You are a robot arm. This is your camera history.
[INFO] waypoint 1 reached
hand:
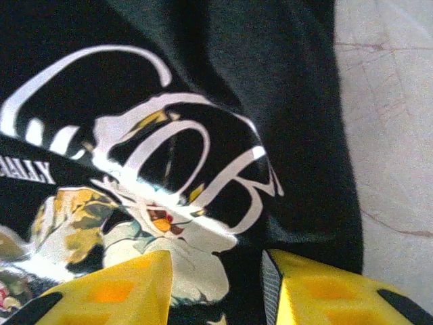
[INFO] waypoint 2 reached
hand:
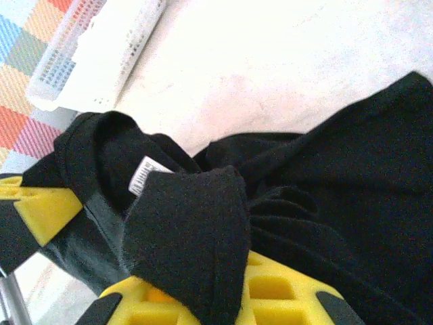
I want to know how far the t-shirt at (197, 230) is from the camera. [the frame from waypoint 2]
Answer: Roughly 6.3 centimeters.
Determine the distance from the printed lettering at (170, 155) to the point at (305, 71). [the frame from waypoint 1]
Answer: Roughly 4.9 centimeters.
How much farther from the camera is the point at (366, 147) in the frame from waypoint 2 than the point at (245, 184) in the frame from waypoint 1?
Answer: 12.5 centimeters.
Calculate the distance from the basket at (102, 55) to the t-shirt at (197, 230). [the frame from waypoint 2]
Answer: Roughly 49.7 centimeters.
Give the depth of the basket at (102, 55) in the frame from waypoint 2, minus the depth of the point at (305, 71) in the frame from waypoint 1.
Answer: 39.5 centimeters.
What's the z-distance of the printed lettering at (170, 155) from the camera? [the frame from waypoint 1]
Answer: Roughly 8.9 centimeters.
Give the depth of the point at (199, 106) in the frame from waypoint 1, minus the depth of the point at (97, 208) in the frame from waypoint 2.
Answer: -8.2 centimeters.
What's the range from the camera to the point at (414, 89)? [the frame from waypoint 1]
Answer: Roughly 6.9 centimeters.
